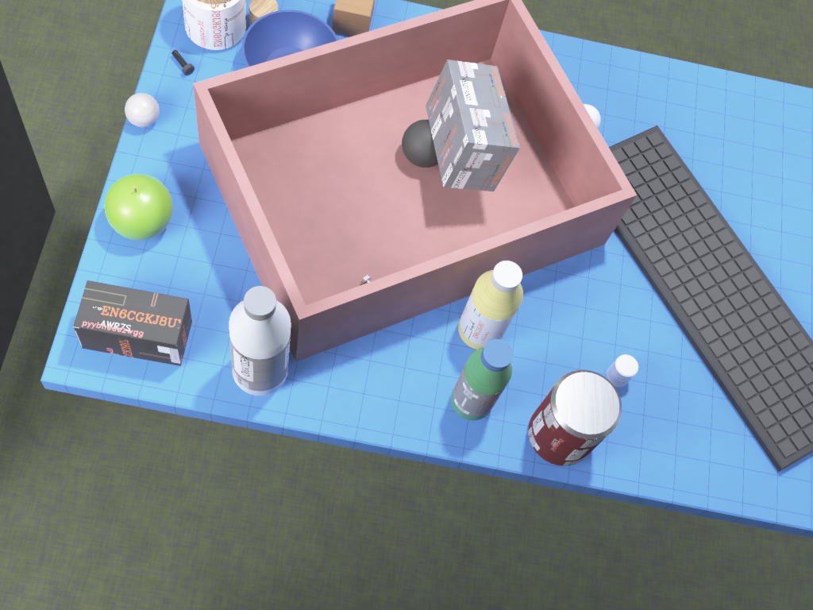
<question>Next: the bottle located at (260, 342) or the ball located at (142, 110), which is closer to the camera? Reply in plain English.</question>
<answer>The bottle, by the look of it.</answer>
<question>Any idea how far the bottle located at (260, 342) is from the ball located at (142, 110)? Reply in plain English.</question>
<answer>The distance is about 0.37 meters.</answer>
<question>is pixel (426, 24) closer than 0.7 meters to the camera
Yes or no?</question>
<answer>No.</answer>
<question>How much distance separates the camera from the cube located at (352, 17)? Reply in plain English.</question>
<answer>Roughly 1.32 meters from the viewpoint.</answer>
